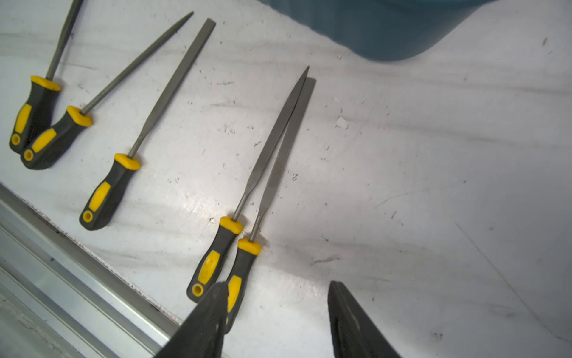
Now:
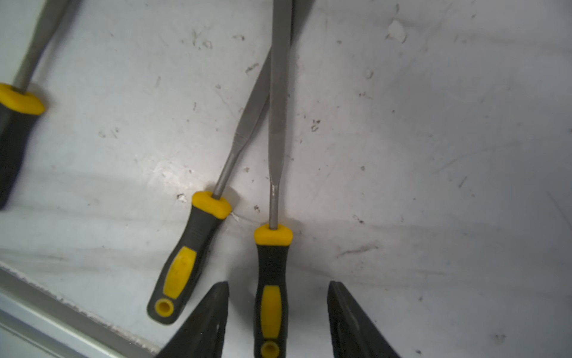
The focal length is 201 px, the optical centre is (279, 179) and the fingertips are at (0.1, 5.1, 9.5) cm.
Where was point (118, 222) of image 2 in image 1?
[172, 235]
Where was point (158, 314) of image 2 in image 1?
[193, 294]
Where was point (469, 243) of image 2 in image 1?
[404, 258]
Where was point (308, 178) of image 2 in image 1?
[291, 210]
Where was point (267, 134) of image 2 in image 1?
[266, 182]
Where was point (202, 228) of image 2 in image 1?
[224, 239]
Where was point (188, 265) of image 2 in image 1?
[214, 262]
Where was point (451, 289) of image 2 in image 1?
[395, 293]
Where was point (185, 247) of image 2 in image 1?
[213, 250]
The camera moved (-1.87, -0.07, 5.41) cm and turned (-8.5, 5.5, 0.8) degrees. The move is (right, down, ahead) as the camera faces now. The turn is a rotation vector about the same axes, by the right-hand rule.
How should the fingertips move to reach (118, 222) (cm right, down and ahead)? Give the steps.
In image 1: (172, 235)
Lens distortion: small
Without the rotation = (172, 235) rotated by (8.5, -5.5, -0.8) degrees = (150, 208)
Shift in x = 150 - 118 = 32 px
Pixels from centre = 150 - 279 = -129 px
Depth = (focal length · move right - pixels from centre · move ahead) / shift = (201 · (-1.87) - (-129) · 5.41) / 32 = (-375.87 - (-697.89)) / 32 = 322.02 / 32 = 10.1 cm
Right of the camera ≈ -8.1 cm
Down from the camera ≈ 2.0 cm
Offset = (right, down, depth) - fingertips = (-8.1, 2.0, 10.1) - (0.1, 5.1, 9.5) = (-8.2, -3.1, 0.6) cm
Would the fingertips close on that exact spot? no
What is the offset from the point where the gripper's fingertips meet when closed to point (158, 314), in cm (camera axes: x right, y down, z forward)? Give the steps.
In image 1: (193, 294)
Lens distortion: small
Without the rotation = (193, 294) rotated by (8.5, -5.5, -0.8) degrees = (178, 263)
Shift in y = 263 - 314 = -51 px
Pixels from centre = 263 - 179 = 84 px
Depth = (focal length · move down - pixels from centre · move ahead) / shift = (201 · (-0.07) - 84 · 5.41) / (-51) = (-14.07 - 454.44) / (-51) = -468.51 / (-51) = 9.2 cm
Right of the camera ≈ -5.6 cm
Down from the camera ≈ 5.8 cm
Offset = (right, down, depth) - fingertips = (-5.6, 5.8, 9.2) - (0.1, 5.1, 9.5) = (-5.7, 0.7, -0.3) cm
Would the fingertips close on that exact spot? no
